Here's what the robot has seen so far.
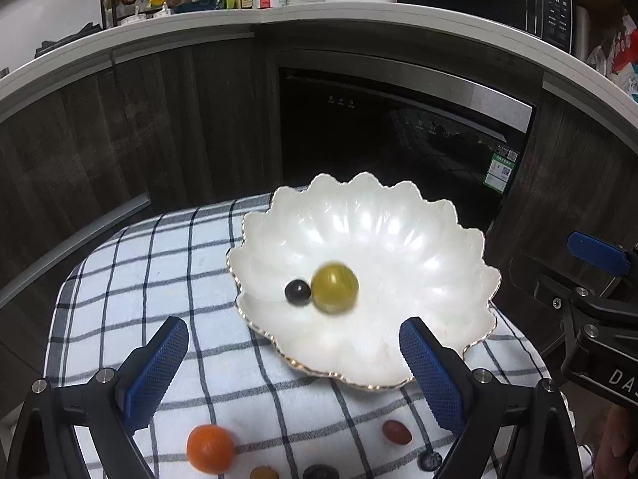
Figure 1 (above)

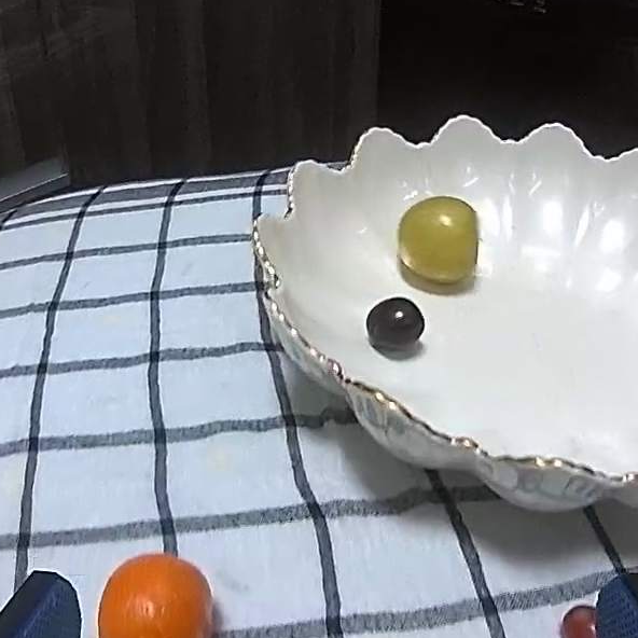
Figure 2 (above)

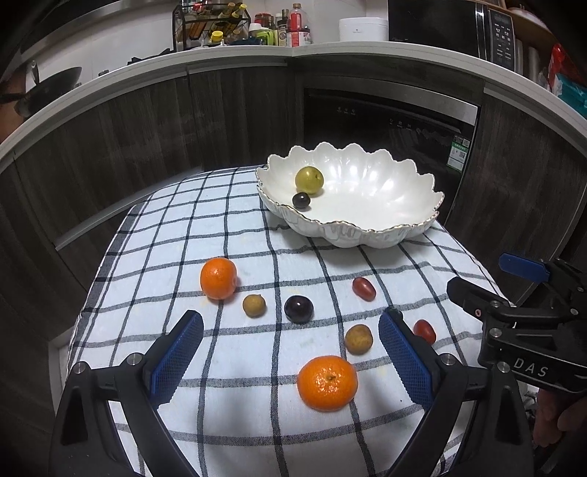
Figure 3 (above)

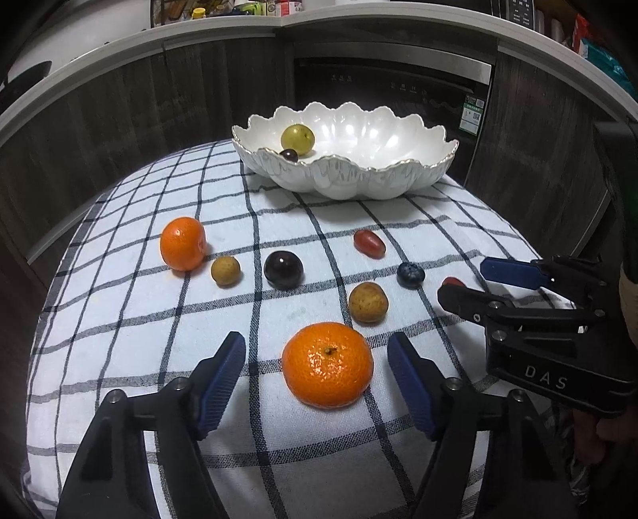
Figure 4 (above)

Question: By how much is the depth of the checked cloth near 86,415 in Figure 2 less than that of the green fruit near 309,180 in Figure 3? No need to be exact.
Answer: 5 cm.

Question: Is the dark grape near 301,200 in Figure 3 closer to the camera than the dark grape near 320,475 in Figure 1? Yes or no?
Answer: No.

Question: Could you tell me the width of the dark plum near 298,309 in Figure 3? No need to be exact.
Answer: 3 cm.

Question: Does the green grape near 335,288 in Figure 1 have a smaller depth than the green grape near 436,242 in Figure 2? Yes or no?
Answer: Yes.

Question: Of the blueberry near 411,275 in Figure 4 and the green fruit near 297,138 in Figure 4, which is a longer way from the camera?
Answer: The green fruit.

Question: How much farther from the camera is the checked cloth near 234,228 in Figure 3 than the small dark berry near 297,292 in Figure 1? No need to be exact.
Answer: 6 cm.

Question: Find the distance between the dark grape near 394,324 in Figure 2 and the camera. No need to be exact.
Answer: 31 cm.

